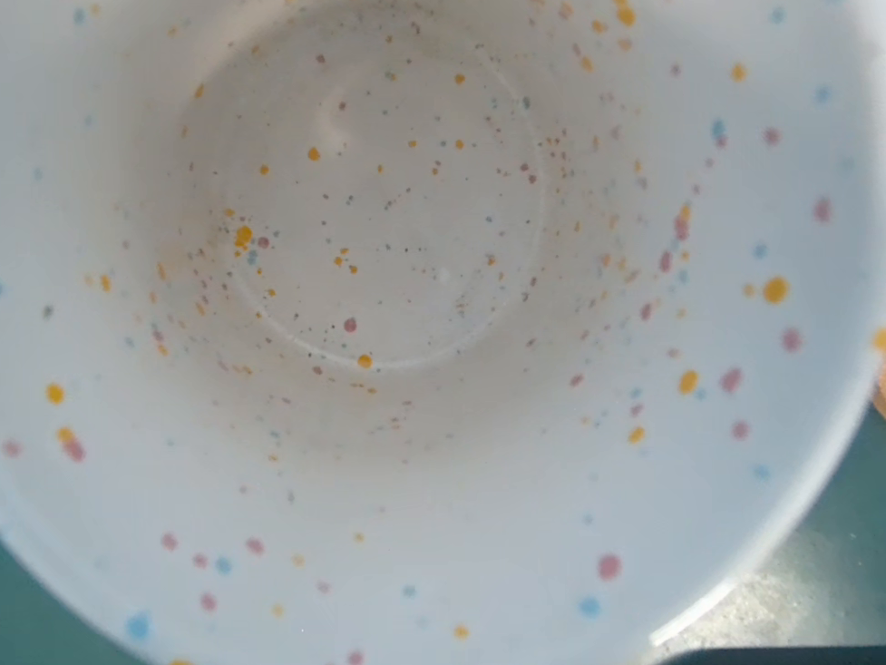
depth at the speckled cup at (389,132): 14 centimetres
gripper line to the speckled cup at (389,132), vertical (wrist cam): 5 centimetres up
